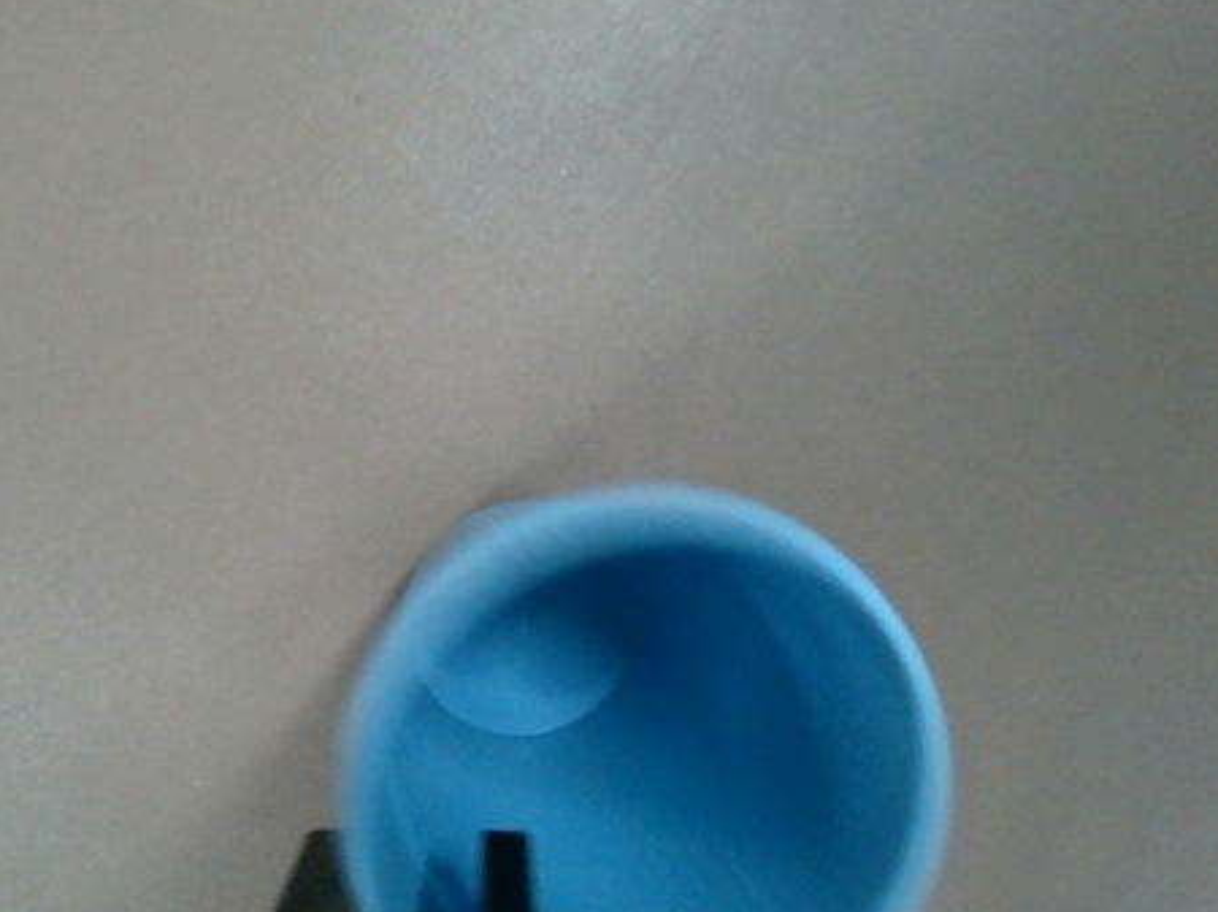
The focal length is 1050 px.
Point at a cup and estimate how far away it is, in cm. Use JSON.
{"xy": [648, 677], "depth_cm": 22.6}
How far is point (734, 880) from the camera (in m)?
0.181
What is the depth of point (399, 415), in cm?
23.5
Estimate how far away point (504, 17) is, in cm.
23.2
